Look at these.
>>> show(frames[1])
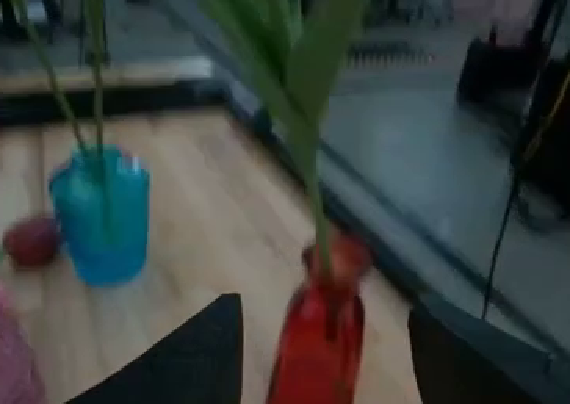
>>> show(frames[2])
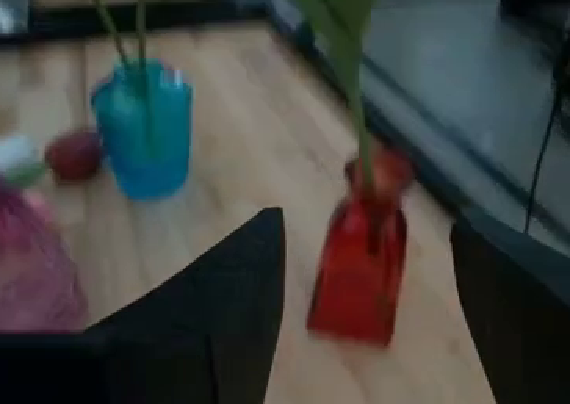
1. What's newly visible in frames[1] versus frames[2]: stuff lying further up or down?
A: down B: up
B
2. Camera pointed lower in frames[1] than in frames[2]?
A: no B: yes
A
